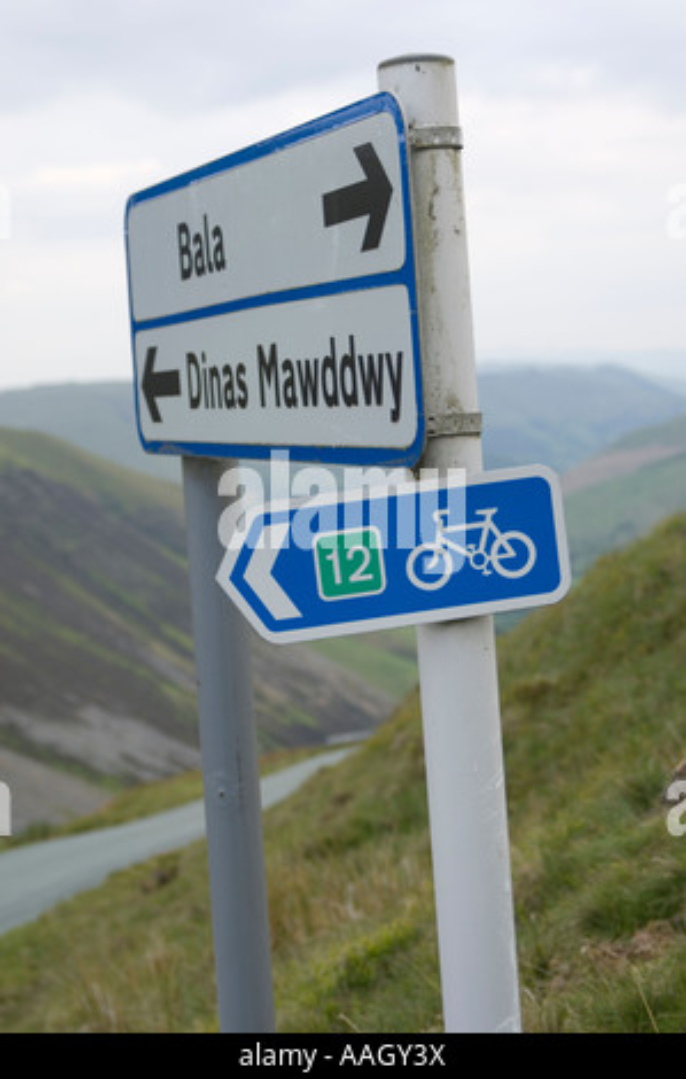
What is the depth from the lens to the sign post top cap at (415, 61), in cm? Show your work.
Opposite edges: (377, 65), (453, 59)
Physical size across the line of sight ≈ 13.0 cm
Size in pixels = √((453 − 377)² + (65 − 59)²) = 76 px
Focal length ≈ 1210 px
Depth = focal length × physical size / size in pixels = 1210 × 13.0 / 76 = 207.0 cm
